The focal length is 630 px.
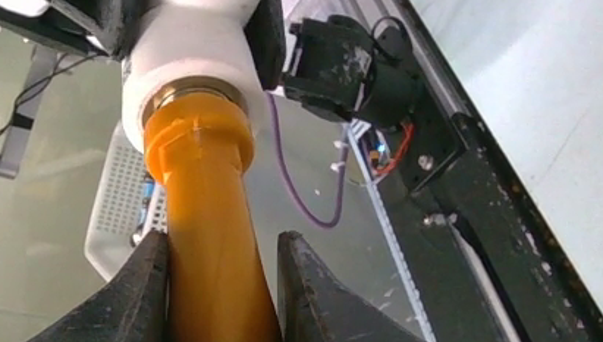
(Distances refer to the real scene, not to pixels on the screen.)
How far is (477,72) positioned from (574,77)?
101 mm

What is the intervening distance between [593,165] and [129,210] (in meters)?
0.855

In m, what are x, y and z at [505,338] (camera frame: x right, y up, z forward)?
(0.154, -0.128, 0.504)

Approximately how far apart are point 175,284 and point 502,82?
50.8 cm

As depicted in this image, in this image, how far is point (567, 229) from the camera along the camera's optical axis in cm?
49.1

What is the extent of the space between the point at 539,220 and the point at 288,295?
0.457 m

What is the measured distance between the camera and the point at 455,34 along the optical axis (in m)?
0.642

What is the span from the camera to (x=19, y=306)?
1611 mm

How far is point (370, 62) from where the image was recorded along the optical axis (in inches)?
23.61

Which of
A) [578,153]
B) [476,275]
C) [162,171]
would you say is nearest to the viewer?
[162,171]

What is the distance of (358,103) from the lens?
23.66 inches

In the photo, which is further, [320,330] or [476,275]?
[476,275]

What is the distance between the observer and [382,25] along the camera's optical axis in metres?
0.738

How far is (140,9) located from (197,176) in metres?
0.067

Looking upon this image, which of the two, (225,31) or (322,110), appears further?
(322,110)

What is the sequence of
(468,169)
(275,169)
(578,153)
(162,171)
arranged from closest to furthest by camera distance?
(162,171)
(578,153)
(468,169)
(275,169)

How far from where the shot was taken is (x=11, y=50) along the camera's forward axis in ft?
2.940

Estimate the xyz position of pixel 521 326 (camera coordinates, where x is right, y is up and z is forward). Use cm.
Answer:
(16.4, -11.7, 49.9)

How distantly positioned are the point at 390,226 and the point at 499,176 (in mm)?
125

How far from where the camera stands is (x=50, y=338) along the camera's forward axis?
0.082 m

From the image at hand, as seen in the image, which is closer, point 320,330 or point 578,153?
point 320,330

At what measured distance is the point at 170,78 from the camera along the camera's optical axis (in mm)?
157

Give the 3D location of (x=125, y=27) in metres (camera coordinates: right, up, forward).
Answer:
(-0.050, 0.041, 0.174)
